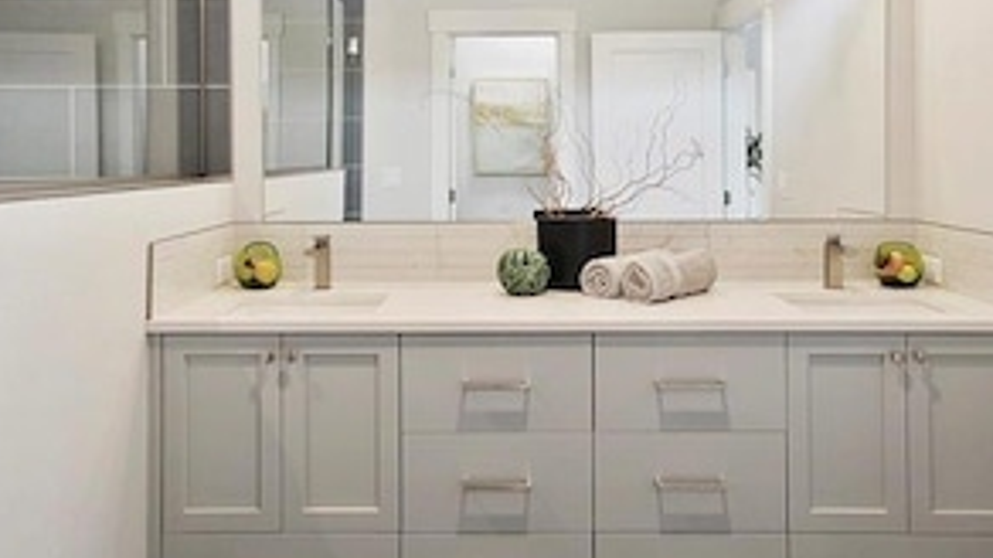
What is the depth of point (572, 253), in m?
2.598
